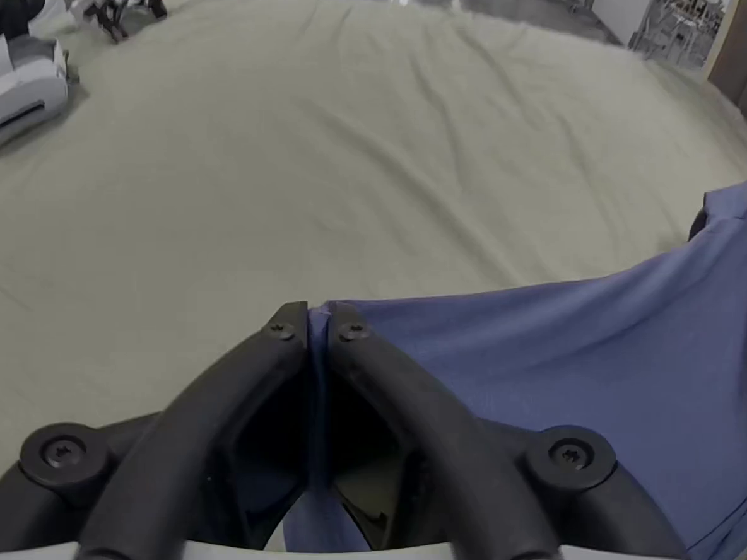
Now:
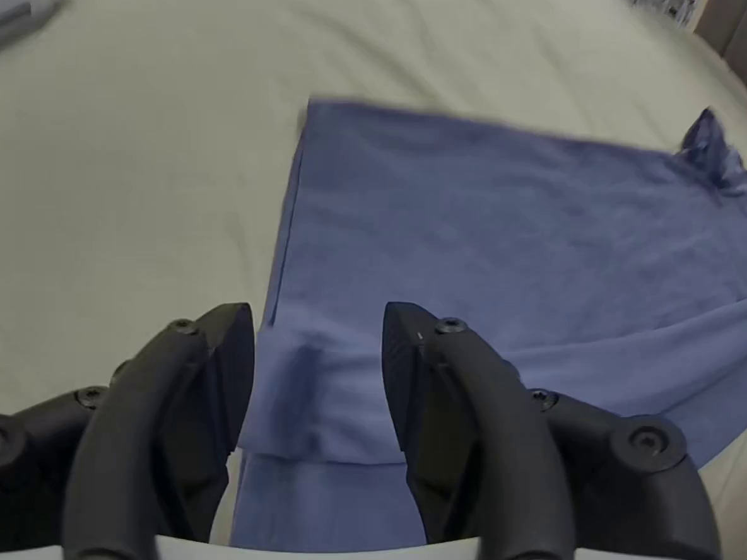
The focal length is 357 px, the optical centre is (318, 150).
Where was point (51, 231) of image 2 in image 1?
[102, 394]
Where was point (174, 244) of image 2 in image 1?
hidden
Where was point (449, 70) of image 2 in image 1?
[482, 196]
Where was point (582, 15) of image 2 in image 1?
[604, 89]
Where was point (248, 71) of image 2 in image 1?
[282, 211]
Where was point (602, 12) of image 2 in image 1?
[622, 82]
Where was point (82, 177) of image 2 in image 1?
[124, 337]
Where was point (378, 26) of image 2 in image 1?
[409, 141]
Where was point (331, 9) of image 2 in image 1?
[360, 118]
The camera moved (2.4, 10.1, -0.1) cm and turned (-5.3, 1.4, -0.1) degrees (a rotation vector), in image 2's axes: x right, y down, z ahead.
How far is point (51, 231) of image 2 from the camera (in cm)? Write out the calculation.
In image 1: (102, 394)
Lens distortion: too large to triangulate
Depth by eye ≈ 19.9 cm
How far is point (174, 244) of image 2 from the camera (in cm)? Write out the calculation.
In image 1: hidden, so can't triangulate
Depth by eye ≈ 20.6 cm
